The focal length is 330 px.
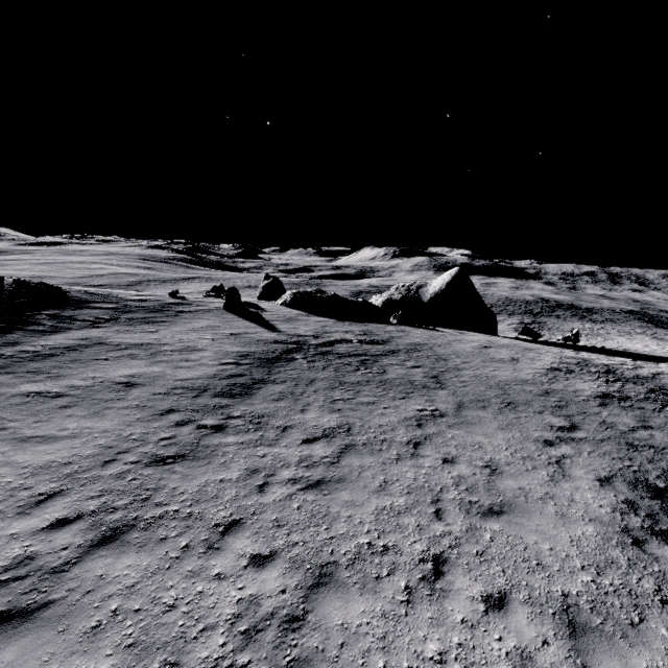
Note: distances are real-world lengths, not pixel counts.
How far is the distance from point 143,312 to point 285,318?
32.5 ft

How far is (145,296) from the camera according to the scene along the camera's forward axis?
1147 inches

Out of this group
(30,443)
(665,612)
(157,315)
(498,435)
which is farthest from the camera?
(157,315)

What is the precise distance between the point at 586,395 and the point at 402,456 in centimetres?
1105

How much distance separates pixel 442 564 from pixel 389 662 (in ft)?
6.71

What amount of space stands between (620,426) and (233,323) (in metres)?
20.9

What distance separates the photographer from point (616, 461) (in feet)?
33.1

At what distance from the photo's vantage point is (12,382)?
1255 centimetres

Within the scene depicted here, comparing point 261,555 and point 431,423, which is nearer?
point 261,555

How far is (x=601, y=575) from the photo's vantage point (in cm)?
627

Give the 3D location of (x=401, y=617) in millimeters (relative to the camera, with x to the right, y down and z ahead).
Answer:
(1069, 4501, 5305)

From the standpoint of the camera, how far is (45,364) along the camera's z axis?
14.3 metres

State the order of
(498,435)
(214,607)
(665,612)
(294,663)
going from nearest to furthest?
(294,663) → (214,607) → (665,612) → (498,435)

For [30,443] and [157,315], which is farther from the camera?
[157,315]

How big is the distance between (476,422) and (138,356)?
49.7ft

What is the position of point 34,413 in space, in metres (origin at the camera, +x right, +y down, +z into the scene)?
(-9.48, 2.53, 10.59)

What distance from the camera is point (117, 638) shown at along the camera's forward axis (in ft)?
15.7

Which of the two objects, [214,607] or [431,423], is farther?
[431,423]

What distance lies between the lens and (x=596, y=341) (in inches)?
1943

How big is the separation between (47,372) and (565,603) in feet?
58.4

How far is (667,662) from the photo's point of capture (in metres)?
4.92

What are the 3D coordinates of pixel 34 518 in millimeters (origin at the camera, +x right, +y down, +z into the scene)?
(-6029, 3714, 6734)

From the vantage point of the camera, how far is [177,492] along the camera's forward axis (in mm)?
7703
